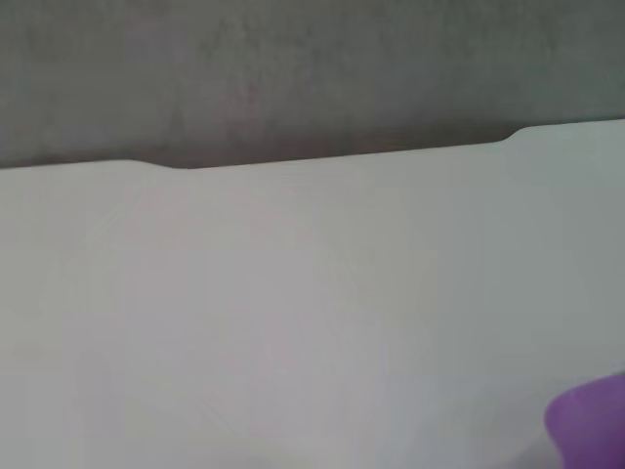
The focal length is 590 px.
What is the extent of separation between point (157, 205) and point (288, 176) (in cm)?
11.1

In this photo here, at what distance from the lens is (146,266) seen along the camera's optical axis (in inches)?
15.47

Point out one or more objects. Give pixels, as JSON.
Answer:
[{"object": "plate", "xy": [591, 424]}]

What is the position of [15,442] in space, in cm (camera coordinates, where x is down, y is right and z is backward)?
(9.8, -13.9, -28.8)

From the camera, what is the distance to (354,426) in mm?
309

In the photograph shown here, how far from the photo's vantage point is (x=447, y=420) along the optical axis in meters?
0.32

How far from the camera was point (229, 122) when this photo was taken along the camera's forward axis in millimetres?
499

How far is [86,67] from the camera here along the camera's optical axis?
1.441 ft

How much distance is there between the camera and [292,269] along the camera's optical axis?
0.40m

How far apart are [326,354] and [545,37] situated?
1.232 feet

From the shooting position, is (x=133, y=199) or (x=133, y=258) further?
(x=133, y=199)

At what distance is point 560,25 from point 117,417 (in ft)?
1.60

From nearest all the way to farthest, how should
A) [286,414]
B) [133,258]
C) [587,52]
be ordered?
1. [286,414]
2. [133,258]
3. [587,52]

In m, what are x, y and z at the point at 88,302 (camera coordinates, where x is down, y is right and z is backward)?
(0.040, -0.132, -0.363)

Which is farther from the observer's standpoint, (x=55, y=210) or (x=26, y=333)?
(x=55, y=210)

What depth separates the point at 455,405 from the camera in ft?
1.06

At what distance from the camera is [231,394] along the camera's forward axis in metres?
0.32

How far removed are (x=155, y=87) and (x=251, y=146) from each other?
95 millimetres
